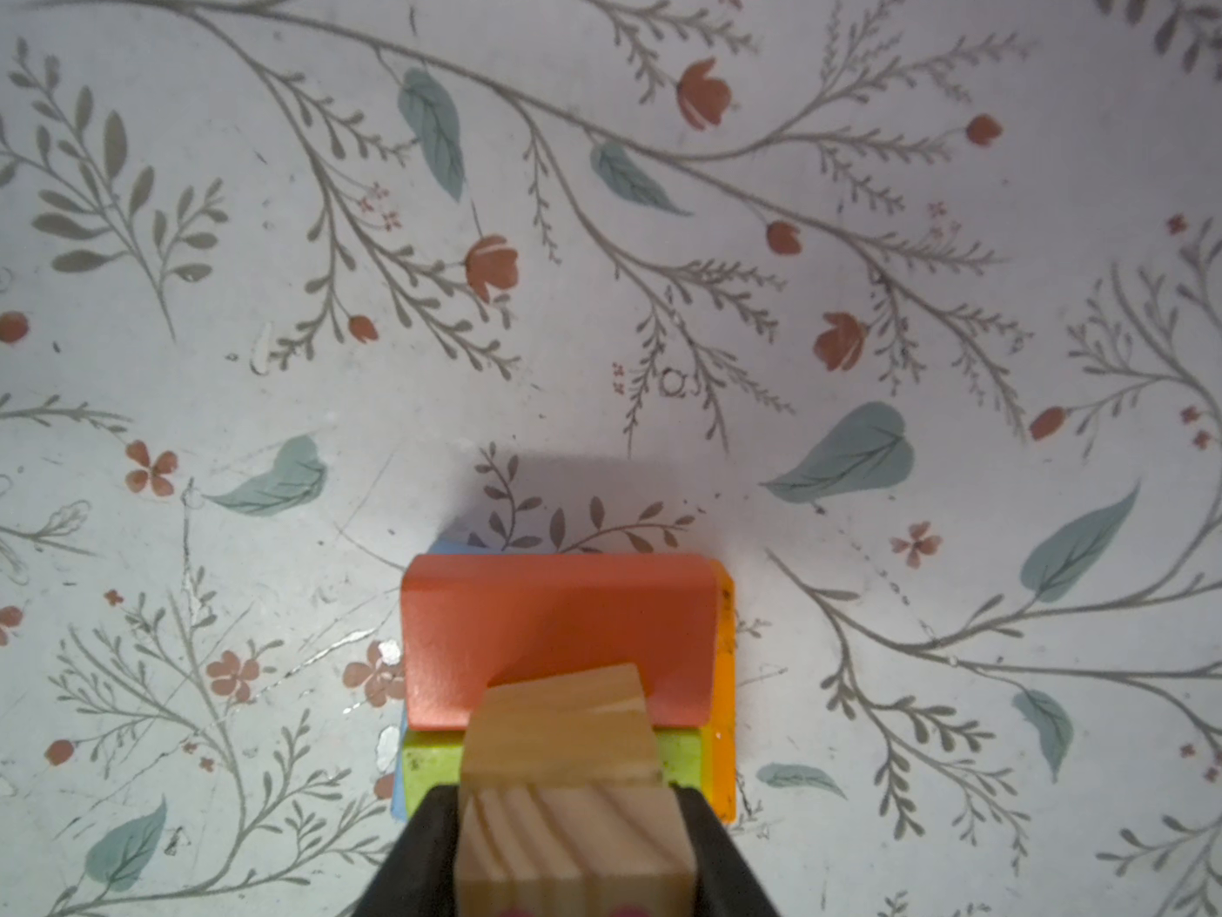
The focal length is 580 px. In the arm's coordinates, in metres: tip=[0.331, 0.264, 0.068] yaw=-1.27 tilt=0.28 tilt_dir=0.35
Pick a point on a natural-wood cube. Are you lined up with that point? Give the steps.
Natural-wood cube: at (574, 863)
Spot straight below the gripper: (559, 822)
Error right in the picture ≈ 0.002 m
Error up in the picture ≈ 0.013 m (as if seen from straight overhead; perspective puts the point's pixel below the landing spot)
Picture right, in the arm's axes = (cos(yaw), sin(yaw)) = (cos(-1.27), sin(-1.27)) = (0.296, -0.955)
Picture up, in the arm's axes = (-sin(yaw), cos(yaw)) = (0.955, 0.296)
Move = error right × picture right + error up × picture up = 0.002 × (0.296, -0.955) + 0.013 × (0.955, 0.296) = (0.013, 0.002) m
New position = tip + move = (0.331, 0.264) + (0.013, 0.002) = (0.344, 0.266) m
Distance to move = √(0.013² + 0.002²) = 0.013 m
Lined up (within 0.02 m)? 0.013 < 0.02, so yes
